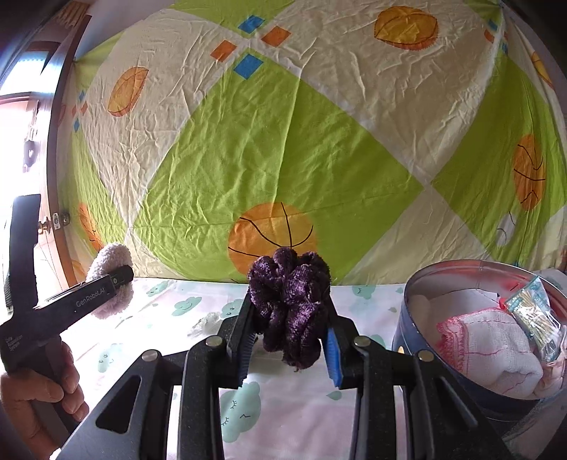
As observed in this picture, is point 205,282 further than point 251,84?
Yes

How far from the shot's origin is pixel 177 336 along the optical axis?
0.265 m

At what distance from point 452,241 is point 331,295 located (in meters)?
0.243

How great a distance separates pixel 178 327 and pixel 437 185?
1.514 feet

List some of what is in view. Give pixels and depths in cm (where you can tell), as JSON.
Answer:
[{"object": "clear plastic wrapper", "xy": [207, 322]}, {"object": "pink scrunchie", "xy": [110, 269], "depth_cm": 16.8}, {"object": "small plastic packet", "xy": [535, 315]}, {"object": "dark purple velvet scrunchie", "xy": [291, 301], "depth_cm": 10.3}, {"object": "round dark blue tin", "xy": [422, 342], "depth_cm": 13.2}]

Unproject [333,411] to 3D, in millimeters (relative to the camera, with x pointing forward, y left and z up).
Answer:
(148, -43, -150)

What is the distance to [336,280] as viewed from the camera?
14.78 inches

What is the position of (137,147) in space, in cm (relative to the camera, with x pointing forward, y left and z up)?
(32.4, 29.2, 19.0)

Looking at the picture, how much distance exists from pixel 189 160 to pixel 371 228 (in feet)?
1.029

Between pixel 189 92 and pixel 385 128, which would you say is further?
pixel 189 92

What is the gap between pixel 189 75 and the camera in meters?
0.268

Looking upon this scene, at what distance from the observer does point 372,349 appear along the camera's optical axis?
0.227 feet

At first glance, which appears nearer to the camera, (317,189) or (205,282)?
(317,189)

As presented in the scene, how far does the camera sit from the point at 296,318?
0.096 m

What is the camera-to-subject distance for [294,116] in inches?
10.59

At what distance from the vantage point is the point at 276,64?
245 mm

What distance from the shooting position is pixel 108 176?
0.362 meters

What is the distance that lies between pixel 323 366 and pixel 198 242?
0.942ft
